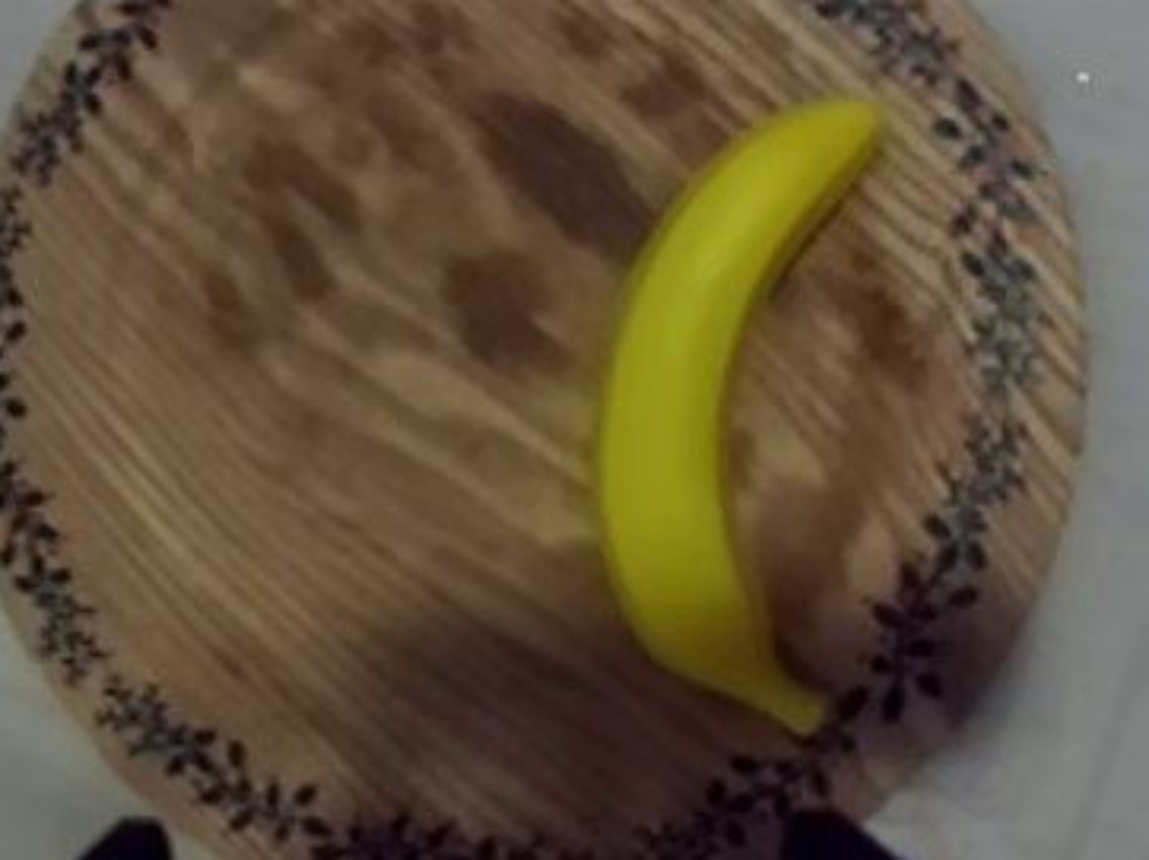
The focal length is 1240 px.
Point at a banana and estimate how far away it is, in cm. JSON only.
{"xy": [763, 198], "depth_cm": 26.8}
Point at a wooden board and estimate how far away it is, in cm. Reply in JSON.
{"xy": [385, 99], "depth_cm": 32.4}
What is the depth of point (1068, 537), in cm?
28.2
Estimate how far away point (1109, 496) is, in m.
0.278
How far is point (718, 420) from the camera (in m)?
0.278
